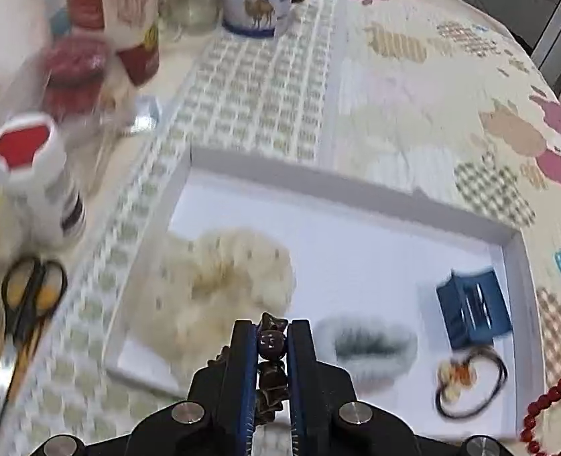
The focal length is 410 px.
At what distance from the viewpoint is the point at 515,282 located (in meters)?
0.36

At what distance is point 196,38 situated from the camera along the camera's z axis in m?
0.53

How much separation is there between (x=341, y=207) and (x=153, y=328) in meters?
0.20

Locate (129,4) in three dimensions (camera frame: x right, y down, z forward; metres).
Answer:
(-0.155, -0.231, 0.360)

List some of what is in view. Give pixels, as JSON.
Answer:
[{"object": "brown bead bracelet", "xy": [271, 366]}]

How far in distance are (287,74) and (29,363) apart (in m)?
0.43

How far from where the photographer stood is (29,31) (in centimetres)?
31.2

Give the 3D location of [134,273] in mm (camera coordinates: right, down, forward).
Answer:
(-103, 32, 279)

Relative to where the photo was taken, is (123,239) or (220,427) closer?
(220,427)

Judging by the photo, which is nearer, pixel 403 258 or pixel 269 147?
pixel 403 258

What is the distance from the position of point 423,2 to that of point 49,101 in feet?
2.55

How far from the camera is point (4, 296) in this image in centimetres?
27.5

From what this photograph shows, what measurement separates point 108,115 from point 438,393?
38.0cm

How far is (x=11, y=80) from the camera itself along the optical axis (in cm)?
28.0

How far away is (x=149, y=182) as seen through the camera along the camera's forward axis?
368 mm

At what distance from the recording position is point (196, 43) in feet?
1.71

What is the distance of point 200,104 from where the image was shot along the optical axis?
441mm

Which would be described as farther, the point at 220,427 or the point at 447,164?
the point at 447,164
